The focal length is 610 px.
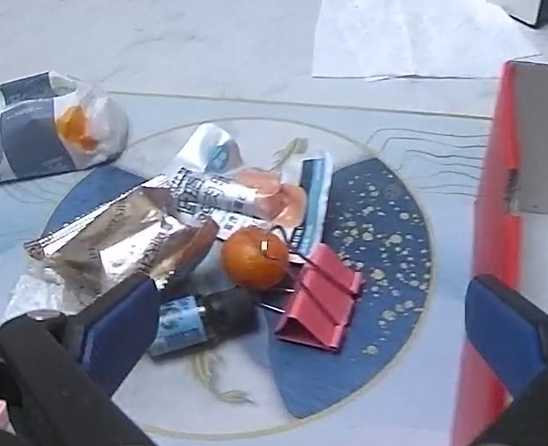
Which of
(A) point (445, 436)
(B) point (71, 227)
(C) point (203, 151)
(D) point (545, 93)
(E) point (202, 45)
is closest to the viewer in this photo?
(A) point (445, 436)

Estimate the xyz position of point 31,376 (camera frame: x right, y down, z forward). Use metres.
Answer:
(-0.033, 0.022, 0.078)

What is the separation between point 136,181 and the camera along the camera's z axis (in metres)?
0.42

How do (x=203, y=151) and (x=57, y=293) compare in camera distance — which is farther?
(x=203, y=151)

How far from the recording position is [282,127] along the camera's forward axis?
1.462 feet

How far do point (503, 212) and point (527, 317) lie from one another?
0.488ft

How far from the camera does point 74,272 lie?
1.078 feet

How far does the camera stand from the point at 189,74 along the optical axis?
0.50m

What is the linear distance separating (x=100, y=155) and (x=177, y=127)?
6.4 cm

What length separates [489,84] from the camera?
18.31 inches

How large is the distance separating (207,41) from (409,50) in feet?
0.59

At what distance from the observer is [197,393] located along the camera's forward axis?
0.998 ft

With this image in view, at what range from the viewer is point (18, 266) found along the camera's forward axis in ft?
1.21

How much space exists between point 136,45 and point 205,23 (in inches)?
2.72

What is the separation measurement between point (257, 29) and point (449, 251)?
0.30 m

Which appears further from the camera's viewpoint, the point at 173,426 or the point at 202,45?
the point at 202,45

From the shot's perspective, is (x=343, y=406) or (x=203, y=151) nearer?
(x=343, y=406)

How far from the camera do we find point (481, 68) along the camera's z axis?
478 millimetres

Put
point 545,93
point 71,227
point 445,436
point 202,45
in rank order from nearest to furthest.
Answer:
point 445,436 → point 545,93 → point 71,227 → point 202,45

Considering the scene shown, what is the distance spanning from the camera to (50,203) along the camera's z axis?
1.333 feet

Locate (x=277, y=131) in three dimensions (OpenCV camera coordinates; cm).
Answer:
(0.2, -6.5, 44.2)

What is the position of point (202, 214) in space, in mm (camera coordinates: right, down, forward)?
(-44, -5, 380)

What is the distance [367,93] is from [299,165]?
118 millimetres
